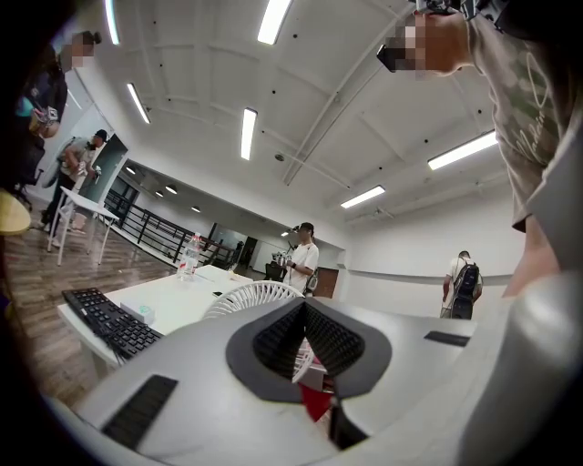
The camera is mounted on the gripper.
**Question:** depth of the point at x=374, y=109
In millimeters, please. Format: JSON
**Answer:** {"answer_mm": 1526}

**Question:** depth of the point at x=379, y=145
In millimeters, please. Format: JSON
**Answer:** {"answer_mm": 2067}

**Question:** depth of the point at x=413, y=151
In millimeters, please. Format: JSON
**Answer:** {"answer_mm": 1840}

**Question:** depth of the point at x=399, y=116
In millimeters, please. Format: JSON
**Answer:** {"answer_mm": 1444}

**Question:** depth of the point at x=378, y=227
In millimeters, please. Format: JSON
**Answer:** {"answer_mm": 3675}

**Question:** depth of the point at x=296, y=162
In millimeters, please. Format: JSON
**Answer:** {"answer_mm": 3115}

